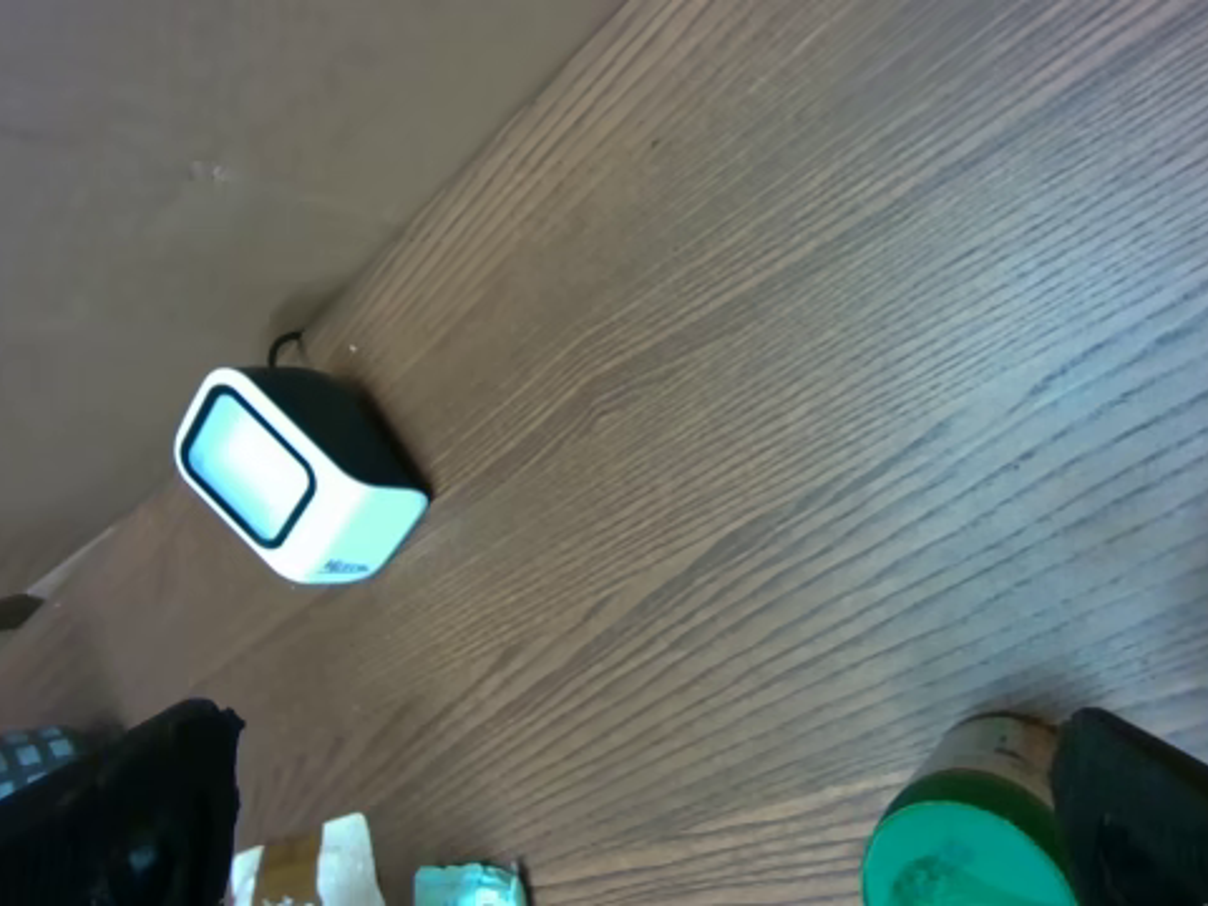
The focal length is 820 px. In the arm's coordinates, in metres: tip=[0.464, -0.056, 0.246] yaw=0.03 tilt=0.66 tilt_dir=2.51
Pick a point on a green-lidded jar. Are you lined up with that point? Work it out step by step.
Green-lidded jar: at (965, 851)
Spot straight below the gripper: (1017, 521)
Error right in the picture: about -0.001 m
Error up in the picture: about -0.091 m
Picture right, in the arm's axes = (cos(yaw), sin(yaw)) = (cos(0.03), sin(0.03)) = (1.000, 0.030)
Picture up, in the arm's axes = (-sin(yaw), cos(yaw)) = (-0.030, 1.000)
Move = error right * picture right + error up * picture up = -0.001 * (1.000, 0.030) + (-0.091) * (-0.030, 1.000) = (0.002, -0.091) m
Target = tip + move = (0.464, -0.056) + (0.002, -0.091) = (0.466, -0.147) m
Distance to move = sqrt(0.002^2 + (-0.091)^2) = 0.091 m
Lined up (within 0.02 m)? 0.091 >= 0.02, so no
